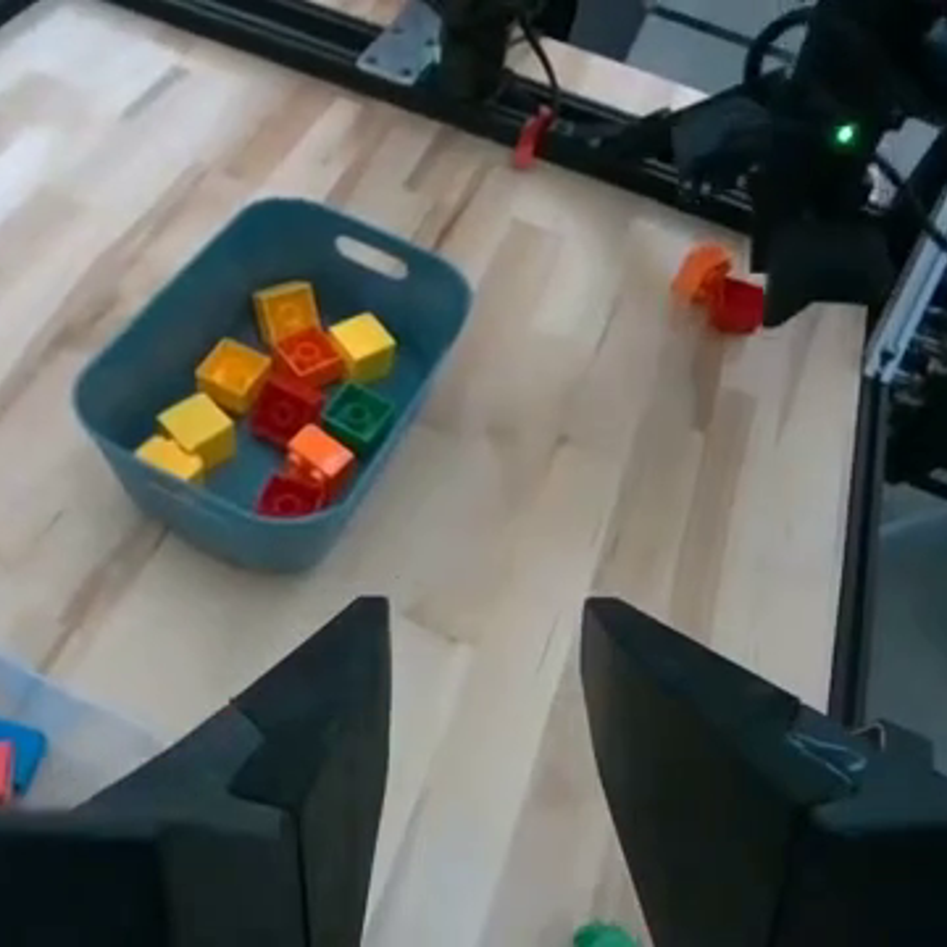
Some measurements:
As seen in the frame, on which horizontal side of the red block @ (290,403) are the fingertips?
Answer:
right
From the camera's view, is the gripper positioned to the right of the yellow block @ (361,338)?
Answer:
yep
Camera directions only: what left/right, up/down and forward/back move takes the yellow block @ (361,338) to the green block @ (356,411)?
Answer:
0.002 m left, 0.046 m down, 0.018 m back
